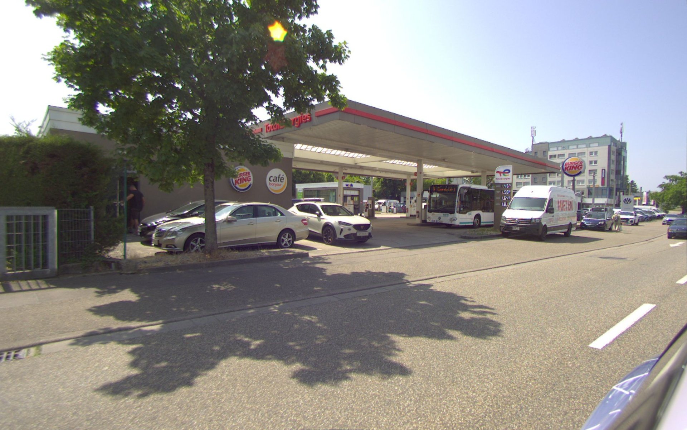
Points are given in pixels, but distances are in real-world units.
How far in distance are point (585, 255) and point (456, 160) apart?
1741 centimetres

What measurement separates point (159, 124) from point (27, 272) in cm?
373

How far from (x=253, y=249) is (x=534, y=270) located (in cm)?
781

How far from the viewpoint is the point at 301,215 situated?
1211cm

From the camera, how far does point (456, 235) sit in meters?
17.5

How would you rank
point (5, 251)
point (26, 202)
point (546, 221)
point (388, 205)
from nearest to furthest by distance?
point (26, 202) → point (5, 251) → point (546, 221) → point (388, 205)

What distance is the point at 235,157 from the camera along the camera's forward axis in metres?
9.60

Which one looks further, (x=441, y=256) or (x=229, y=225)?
(x=441, y=256)

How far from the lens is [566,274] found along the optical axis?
8.54 metres

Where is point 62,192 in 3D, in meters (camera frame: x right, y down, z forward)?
(-5.43, -0.35, 6.98)

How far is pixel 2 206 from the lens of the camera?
19.6 feet

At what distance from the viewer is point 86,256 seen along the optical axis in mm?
7116

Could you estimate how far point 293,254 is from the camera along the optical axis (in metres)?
9.77

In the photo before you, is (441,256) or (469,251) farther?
(469,251)

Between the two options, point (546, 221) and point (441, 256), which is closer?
point (441, 256)

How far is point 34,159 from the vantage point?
6.89 meters

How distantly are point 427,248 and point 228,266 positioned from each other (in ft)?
24.1

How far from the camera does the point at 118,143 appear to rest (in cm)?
741

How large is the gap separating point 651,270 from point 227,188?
1582cm

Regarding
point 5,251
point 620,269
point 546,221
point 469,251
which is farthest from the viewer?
point 546,221

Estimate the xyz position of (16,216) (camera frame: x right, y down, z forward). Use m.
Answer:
(-6.25, 0.12, 6.89)

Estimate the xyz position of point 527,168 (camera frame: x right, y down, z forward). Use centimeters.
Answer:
(1846, -397, 3470)

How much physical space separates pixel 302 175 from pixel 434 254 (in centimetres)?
6684
